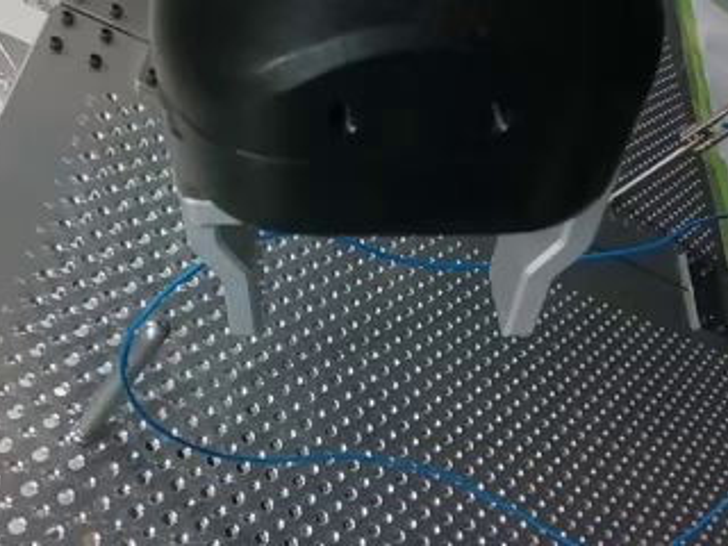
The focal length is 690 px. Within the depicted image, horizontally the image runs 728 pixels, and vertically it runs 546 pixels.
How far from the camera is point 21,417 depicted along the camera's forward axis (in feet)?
1.257

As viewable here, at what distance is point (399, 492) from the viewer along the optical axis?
1.603 ft

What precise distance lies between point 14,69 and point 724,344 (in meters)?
0.752

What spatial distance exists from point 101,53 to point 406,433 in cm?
37.2

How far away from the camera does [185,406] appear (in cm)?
43.6

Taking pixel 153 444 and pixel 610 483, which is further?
pixel 610 483

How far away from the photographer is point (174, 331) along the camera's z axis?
456mm

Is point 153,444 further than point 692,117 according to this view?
No

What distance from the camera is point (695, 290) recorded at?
2.629 feet

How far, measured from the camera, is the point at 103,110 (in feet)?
1.662

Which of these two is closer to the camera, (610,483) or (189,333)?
(189,333)

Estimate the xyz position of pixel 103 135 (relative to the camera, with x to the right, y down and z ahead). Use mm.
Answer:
(-189, -100, 496)

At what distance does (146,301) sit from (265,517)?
16.0 centimetres

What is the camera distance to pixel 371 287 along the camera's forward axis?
1.847ft

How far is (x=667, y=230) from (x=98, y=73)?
0.649 metres

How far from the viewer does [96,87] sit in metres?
0.513

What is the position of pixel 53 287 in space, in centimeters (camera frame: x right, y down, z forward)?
(-19.6, 0.9, 42.7)

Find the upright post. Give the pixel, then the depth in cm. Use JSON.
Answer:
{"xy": [112, 383], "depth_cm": 33.5}
